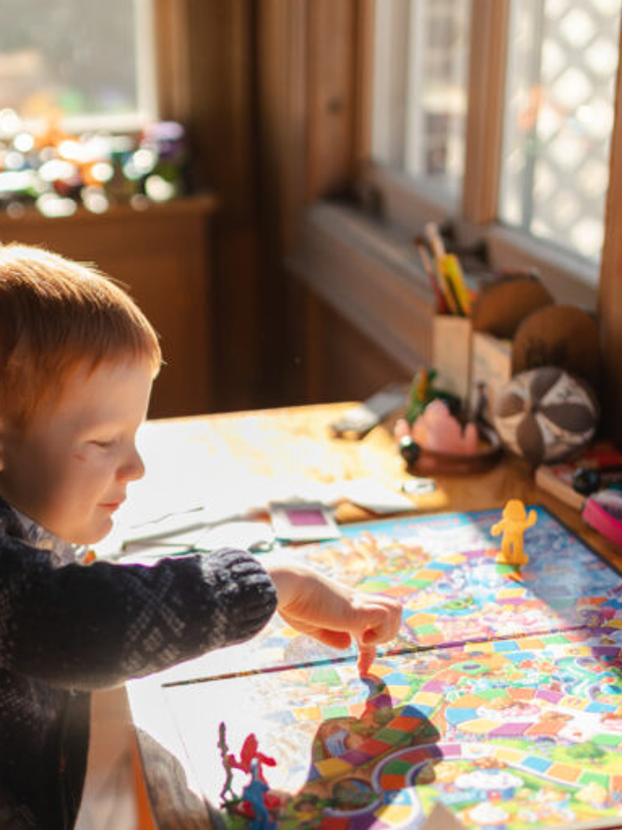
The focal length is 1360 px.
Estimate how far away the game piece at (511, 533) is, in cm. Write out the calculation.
Endpoints: (519, 500), (505, 564)
Physical size ≈ 6.1 cm
Size in pixels = sqrt((519 - 505)^2 + (564 - 500)^2) = 66 px
Distance from the camera = focal length * physical size / size in pixels = 1360 * 6.1 / 66 = 125.7 cm
